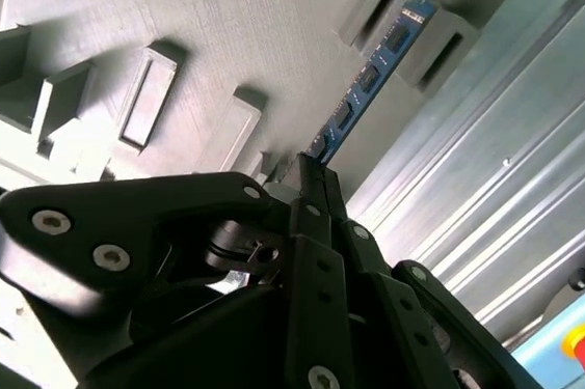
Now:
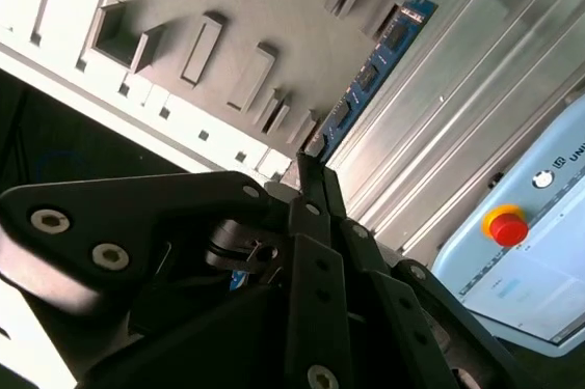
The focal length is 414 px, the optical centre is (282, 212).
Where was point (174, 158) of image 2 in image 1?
hidden
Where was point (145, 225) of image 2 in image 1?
on the gripper
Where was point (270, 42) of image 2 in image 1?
[255, 85]
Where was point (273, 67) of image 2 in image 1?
[260, 124]
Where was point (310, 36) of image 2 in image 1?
[316, 77]
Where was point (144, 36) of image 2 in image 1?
[47, 84]
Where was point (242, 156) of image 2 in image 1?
hidden
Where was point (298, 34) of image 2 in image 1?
[298, 74]
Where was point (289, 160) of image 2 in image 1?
hidden
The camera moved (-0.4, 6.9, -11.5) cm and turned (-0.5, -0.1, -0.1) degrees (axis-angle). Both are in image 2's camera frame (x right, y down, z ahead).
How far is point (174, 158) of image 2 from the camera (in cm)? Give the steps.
Match in image 1: hidden, so can't triangulate
Depth by eye ≈ 39.2 cm
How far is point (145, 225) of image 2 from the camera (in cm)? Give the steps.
Match in image 1: it moves with the camera, so can't triangulate
Depth by eye ≈ 8.4 cm
